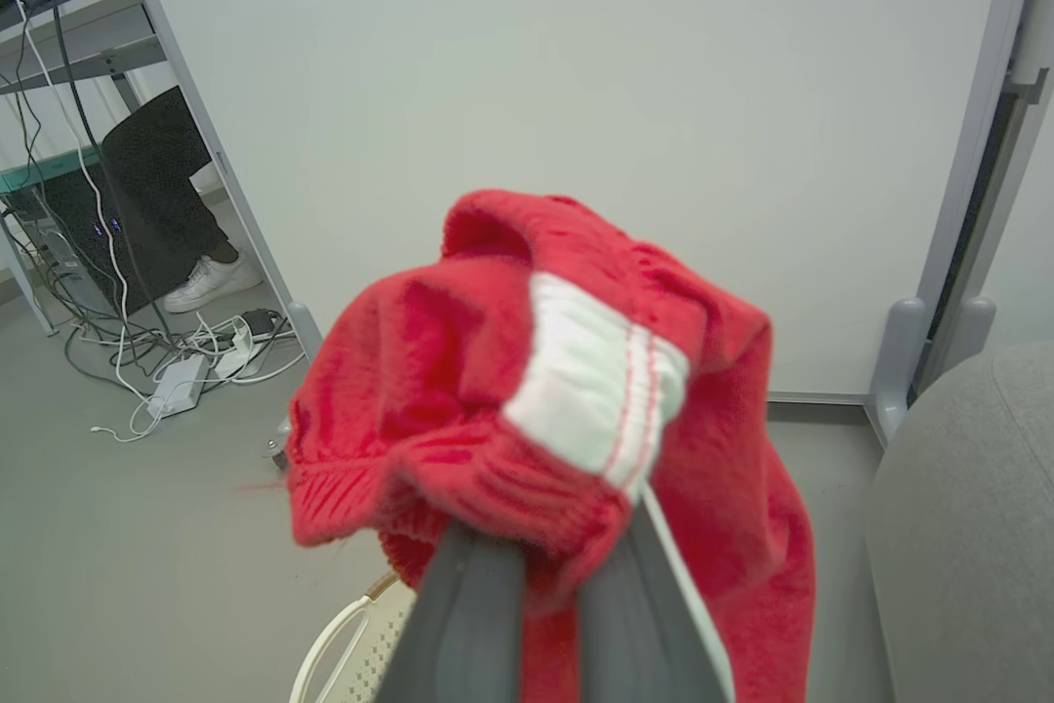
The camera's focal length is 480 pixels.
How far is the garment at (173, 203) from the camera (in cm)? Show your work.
Physical size ≈ 44.4 cm
Endpoints: (133, 113), (198, 256)
Size in the image = √((198 − 133)² + (256 − 113)²) = 157 px
Depth = focal length × physical size / size in the image = 480 × 44.4 / 157 = 135.7 cm
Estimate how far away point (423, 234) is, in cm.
71.5
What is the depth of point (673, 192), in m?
0.596
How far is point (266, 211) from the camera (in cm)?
75.5
